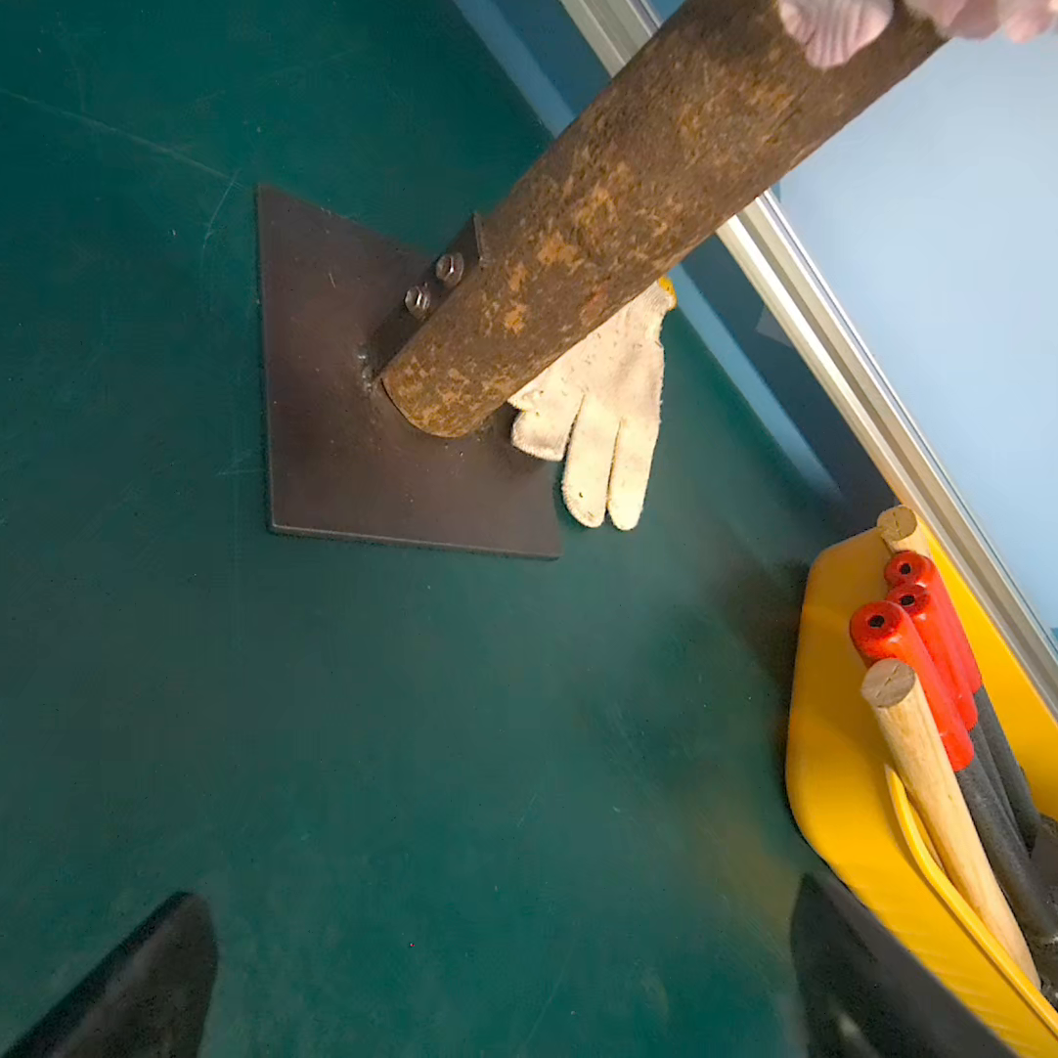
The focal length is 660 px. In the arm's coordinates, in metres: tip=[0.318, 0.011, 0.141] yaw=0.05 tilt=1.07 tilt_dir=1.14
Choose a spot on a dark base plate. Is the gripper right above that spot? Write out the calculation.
Dark base plate: pixel (373, 453)
Where the gripper would land: (204, 867)
Gap right in the image ≈ 0.040 m
Gap up in the image ≈ 0.136 m
Image right, in the arm's axes = (cos(yaw), sin(yaw)) = (cos(0.05), sin(0.05)) = (0.999, 0.050)
Image up, in the arm's axes = (-sin(yaw), cos(yaw)) = (-0.050, 0.999)
Move = gap right × image right + gap up × image up = 0.040 × (0.999, 0.050) + 0.136 × (-0.050, 0.999) = (0.033, 0.138) m
Goal = tip + move = (0.318, 0.011) + (0.033, 0.138) = (0.351, 0.149) m
Length of the move = √(0.033² + 0.138²) = 0.142 m
Lined up (within 0.02 m)? 0.142 ≥ 0.02, so no
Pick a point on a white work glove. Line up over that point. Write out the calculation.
White work glove: pixel (607, 414)
Where the gripper would land: (204, 867)
Gap right in the image ≈ 0.178 m
Gap up in the image ≈ 0.206 m
Image right, in the arm's axes = (cos(yaw), sin(yaw)) = (cos(0.05), sin(0.05)) = (0.999, 0.050)
Image up, in the arm's axes = (-sin(yaw), cos(yaw)) = (-0.050, 0.999)
Move = gap right × image right + gap up × image up = 0.178 × (0.999, 0.050) + 0.206 × (-0.050, 0.999) = (0.168, 0.215) m
Goal = tip + move = (0.318, 0.011) + (0.168, 0.215) = (0.486, 0.226) m
Length of the move = √(0.168² + 0.215²) = 0.273 m
Lined up already (within 0.02 m)? 0.273 ≥ 0.02, so no
